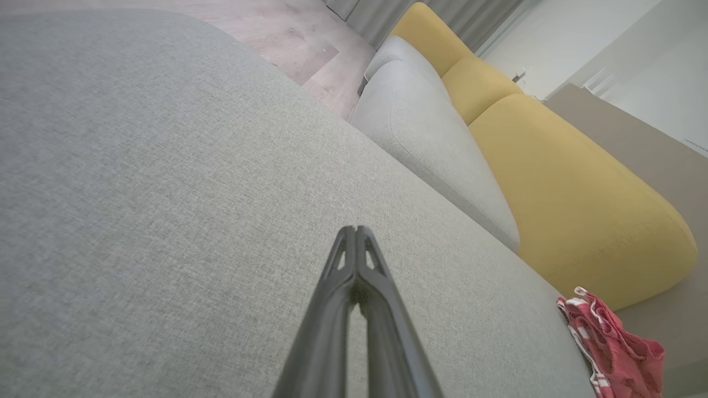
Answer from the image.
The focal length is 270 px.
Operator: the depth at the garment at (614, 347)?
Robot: 37.5cm
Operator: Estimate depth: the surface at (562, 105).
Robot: 154.3cm
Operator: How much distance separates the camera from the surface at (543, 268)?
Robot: 76.6cm
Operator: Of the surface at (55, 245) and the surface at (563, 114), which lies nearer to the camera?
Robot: the surface at (55, 245)
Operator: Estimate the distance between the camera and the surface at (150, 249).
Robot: 14.0cm
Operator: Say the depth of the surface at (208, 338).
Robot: 13.4cm
